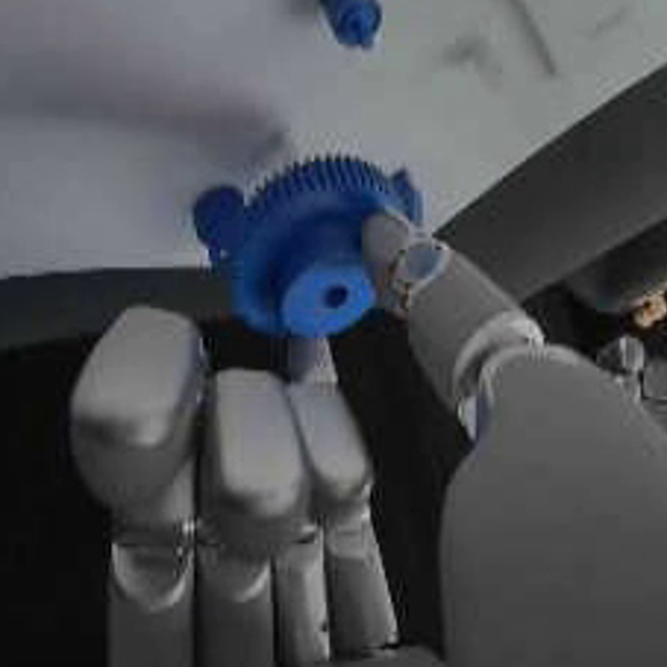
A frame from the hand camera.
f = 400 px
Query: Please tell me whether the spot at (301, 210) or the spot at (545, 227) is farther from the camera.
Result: spot at (545, 227)
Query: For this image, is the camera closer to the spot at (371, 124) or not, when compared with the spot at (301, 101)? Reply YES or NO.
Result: NO
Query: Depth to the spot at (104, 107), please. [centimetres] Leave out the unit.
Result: 10.1
